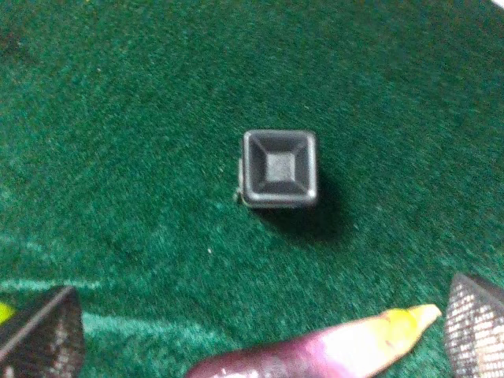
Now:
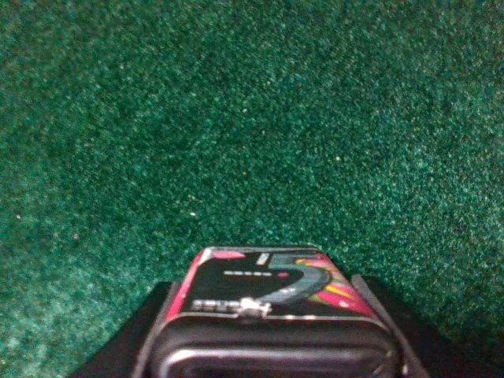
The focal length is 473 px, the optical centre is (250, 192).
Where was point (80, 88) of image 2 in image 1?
[190, 78]
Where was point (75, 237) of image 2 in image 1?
[187, 146]
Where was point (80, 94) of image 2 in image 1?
[190, 81]
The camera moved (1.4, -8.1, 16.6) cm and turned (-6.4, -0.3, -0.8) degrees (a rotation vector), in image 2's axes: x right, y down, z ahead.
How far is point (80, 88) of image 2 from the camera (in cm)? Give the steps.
In image 1: (190, 78)
Lens distortion: small
Without the rotation = (190, 78) rotated by (6.4, 0.3, 0.8) degrees = (193, 20)
Parallax in x = 193 - 80 = 113 px
Pixels from centre = 193 - 250 = -57 px
Depth = (focal length * move right - pixels from centre * move ahead) / parallax = (473 * 1.4 - (-57) * 16.6) / 113 = (662.2 - (-946.2)) / 113 = 1608.4 / 113 = 14.2 cm
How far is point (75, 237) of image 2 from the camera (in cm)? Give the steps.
In image 1: (187, 146)
Lens distortion: small
Without the rotation = (187, 146) rotated by (6.4, 0.3, 0.8) degrees = (189, 91)
Parallax in y = 91 - 237 = -146 px
Pixels from centre = 91 - 192 = -101 px
Depth = (focal length * move down - pixels from centre * move ahead) / parallax = (473 * (-8.1) - (-101) * 16.6) / (-146) = (-3831.3 - (-1676.6)) / (-146) = -2154.7 / (-146) = 14.8 cm
